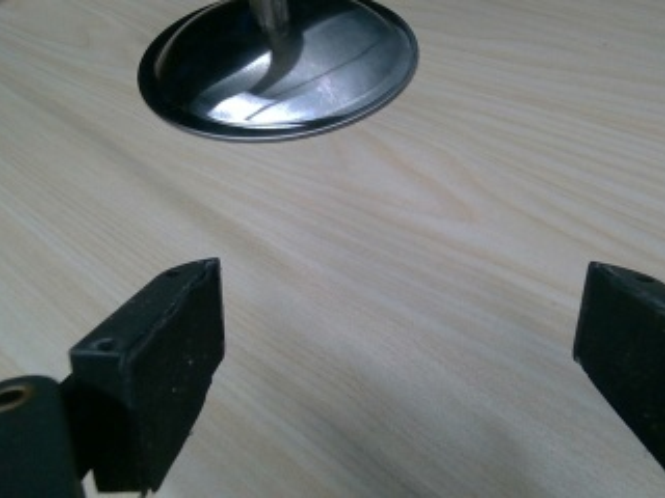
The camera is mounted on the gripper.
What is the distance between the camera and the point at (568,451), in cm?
about 11.7 cm

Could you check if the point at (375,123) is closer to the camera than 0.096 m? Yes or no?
no

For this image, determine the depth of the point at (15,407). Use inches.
about 2.3 in

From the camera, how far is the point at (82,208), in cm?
about 18.6 cm

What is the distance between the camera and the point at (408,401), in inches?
about 5.1 in

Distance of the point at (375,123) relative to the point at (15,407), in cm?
about 17.7 cm

